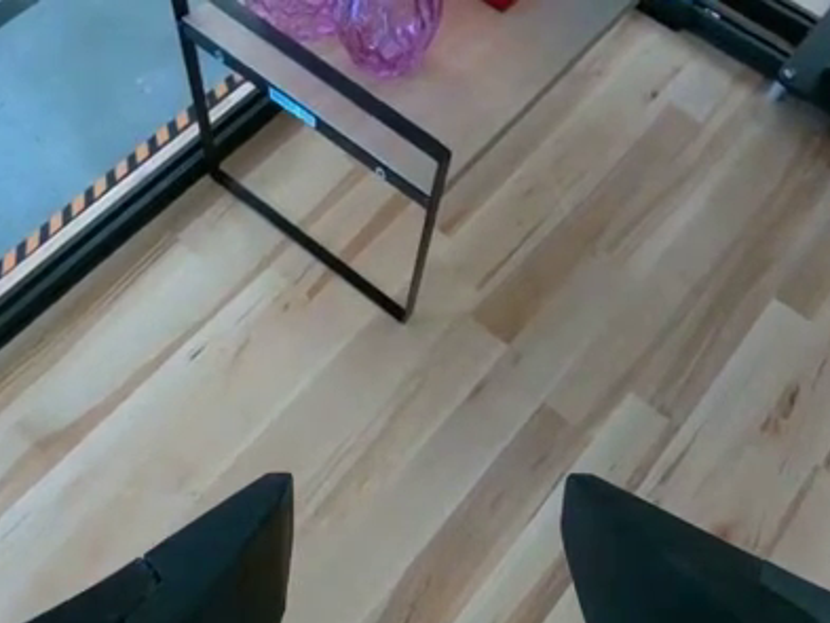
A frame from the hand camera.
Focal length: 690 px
### In the end effector's frame, what is the left/right and up/down move toward the pink vase at (x=387, y=39) in centimeters? Positive means right and down.
(-0.5, -10.8)

### Does the TCP fall short of the pink vase at (x=387, y=39) after 82 cm along its heading?
no

